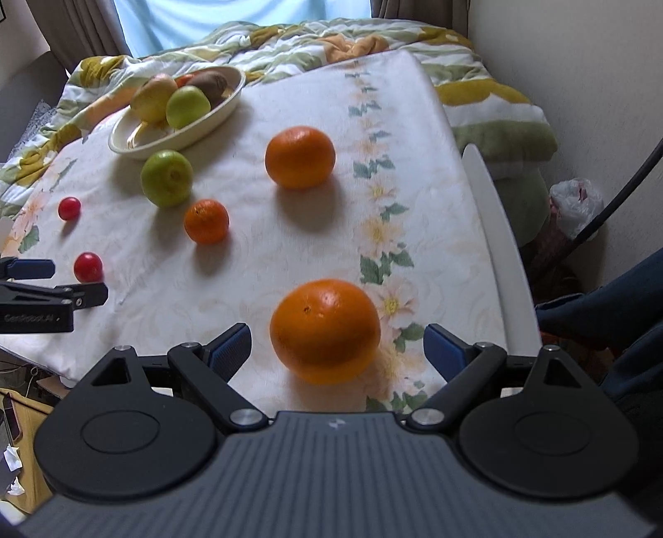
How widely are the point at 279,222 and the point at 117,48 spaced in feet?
5.529

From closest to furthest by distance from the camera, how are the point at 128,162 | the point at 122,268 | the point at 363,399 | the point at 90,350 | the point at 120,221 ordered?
the point at 363,399
the point at 90,350
the point at 122,268
the point at 120,221
the point at 128,162

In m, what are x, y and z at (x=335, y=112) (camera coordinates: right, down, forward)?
(0.000, -0.154, 0.311)

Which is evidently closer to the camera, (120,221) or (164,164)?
(164,164)

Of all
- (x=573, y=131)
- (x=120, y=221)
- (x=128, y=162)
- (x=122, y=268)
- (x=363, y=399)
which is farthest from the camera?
(x=573, y=131)

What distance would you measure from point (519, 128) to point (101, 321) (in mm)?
626

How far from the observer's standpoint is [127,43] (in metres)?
1.064

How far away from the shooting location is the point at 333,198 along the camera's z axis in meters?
0.244

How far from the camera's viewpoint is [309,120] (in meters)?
0.308

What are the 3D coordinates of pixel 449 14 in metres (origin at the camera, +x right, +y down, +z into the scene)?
(0.515, -1.080, 1.005)

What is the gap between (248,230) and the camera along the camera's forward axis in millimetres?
235

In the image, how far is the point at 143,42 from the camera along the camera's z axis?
3.734 feet

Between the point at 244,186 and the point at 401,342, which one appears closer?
the point at 401,342

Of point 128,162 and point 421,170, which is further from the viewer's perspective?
point 128,162

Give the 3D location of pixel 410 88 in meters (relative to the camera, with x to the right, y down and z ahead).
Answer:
(0.088, -0.193, 0.317)

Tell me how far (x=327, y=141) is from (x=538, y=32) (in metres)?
0.845

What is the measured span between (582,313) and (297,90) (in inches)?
18.18

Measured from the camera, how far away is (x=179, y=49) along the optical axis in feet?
3.473

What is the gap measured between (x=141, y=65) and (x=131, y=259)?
0.953 meters

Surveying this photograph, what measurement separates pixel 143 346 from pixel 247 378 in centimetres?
8.9

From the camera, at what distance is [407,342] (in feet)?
0.569

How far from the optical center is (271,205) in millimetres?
246

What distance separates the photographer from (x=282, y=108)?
32.7 centimetres
